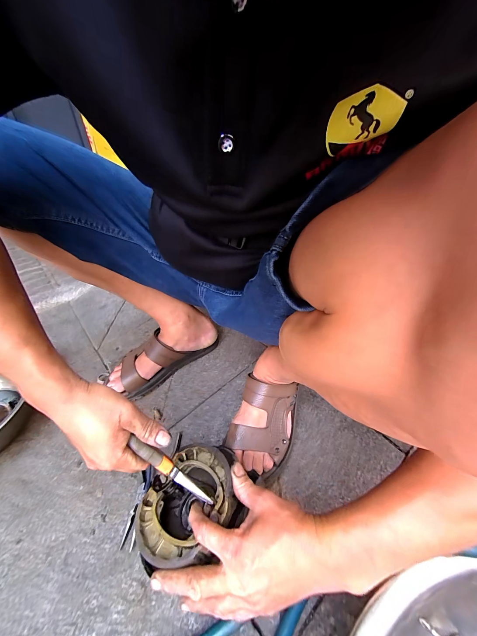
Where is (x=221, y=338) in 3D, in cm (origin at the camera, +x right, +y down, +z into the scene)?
(-4.1, 5.1, 59.8)

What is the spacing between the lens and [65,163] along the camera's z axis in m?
0.315

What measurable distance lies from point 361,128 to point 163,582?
1.295 ft

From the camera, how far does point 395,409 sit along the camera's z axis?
4.45 inches

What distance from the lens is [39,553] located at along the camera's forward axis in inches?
12.75

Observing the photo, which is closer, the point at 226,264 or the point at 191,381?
the point at 226,264

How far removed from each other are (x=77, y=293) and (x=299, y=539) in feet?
2.768

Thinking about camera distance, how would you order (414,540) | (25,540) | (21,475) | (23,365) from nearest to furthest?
(414,540) → (23,365) → (25,540) → (21,475)

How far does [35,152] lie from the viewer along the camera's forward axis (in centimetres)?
29.5

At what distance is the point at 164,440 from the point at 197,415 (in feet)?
0.599

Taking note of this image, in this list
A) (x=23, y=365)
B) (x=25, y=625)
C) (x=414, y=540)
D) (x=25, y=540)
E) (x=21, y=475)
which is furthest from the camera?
(x=21, y=475)

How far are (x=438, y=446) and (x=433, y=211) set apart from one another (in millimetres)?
87

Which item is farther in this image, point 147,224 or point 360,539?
point 147,224

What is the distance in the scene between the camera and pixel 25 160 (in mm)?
290

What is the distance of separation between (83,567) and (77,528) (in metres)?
0.047

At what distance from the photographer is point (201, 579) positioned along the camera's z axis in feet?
0.765

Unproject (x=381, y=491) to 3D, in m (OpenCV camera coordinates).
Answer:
(0.130, 0.158, 0.223)

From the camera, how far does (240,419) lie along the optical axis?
39.5 centimetres

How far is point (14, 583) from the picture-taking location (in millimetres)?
304

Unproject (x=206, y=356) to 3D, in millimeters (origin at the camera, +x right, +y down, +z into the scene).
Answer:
(-73, 89, 563)

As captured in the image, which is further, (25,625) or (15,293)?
(25,625)

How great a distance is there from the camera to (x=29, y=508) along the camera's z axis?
1.189ft

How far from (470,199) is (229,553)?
311mm
